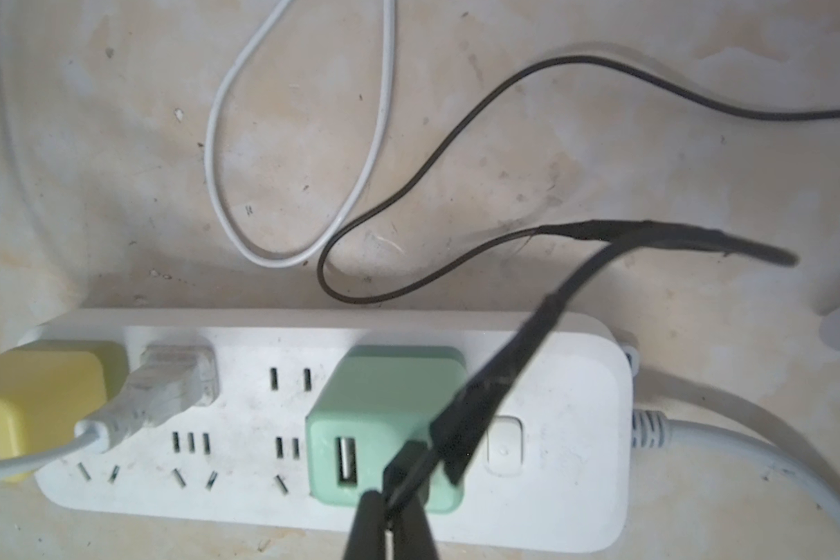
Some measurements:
If you tore the picture into two strips with a vertical tear separating the green adapter at column 392, row 387 from the white power strip, which strip would the white power strip be on, the left or right strip?
Answer:
left
If the robot grabbed the yellow adapter at column 9, row 407 when it meant to grab the green adapter at column 392, row 387, did it err to the right or left?
Answer:
left
Is the yellow adapter at column 9, row 407 the wrong answer to 'which is more to the left in this image, the yellow adapter at column 9, row 407 or the white power strip?'
Answer:
no
